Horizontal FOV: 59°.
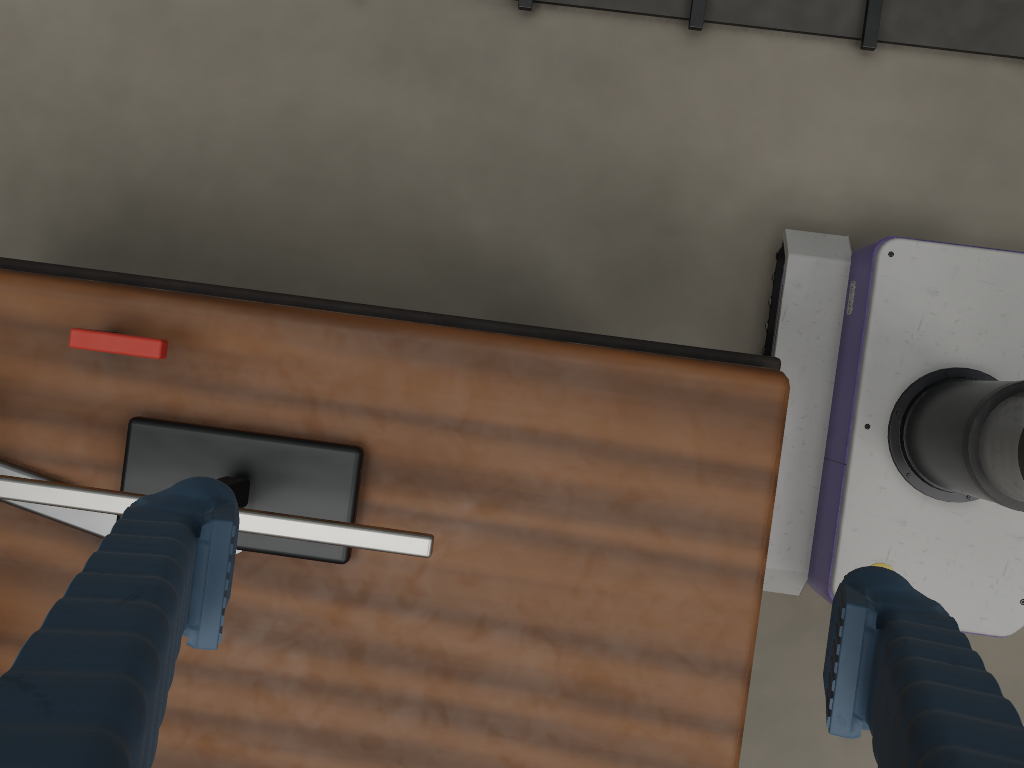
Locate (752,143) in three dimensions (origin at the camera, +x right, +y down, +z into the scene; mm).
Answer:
(417, -417, 1556)

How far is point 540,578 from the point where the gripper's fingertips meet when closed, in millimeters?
472

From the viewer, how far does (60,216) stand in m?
1.604

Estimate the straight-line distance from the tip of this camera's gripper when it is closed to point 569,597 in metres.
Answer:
0.476

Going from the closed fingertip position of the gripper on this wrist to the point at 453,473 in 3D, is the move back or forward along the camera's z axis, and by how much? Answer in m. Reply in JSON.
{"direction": "forward", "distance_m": 0.464}

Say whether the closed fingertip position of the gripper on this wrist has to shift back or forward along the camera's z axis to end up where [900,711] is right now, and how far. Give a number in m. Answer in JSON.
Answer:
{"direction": "back", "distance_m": 0.109}

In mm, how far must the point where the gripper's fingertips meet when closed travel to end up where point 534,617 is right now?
480

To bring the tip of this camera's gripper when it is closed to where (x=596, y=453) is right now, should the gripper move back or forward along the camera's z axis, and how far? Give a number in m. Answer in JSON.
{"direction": "forward", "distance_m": 0.459}

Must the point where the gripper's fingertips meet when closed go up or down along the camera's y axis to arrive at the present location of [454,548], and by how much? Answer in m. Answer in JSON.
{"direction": "down", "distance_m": 0.071}

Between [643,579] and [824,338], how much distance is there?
81.1cm

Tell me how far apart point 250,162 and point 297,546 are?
1.035m

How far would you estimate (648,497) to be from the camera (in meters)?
0.753

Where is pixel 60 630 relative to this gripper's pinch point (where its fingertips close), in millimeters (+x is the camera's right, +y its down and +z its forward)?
(-84, -26, -139)

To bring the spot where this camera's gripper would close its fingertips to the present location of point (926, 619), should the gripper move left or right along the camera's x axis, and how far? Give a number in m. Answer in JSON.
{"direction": "right", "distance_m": 0.112}

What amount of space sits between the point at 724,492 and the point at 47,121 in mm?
1433

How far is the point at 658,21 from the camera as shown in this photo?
1.560 m

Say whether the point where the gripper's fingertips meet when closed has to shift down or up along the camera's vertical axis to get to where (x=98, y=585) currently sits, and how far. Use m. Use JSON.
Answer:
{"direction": "up", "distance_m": 0.027}

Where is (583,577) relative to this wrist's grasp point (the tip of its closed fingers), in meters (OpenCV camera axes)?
(0.054, 0.095, 0.460)

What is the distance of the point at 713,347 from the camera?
1563mm

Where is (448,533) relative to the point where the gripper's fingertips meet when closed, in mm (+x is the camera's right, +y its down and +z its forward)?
(-60, 58, 464)
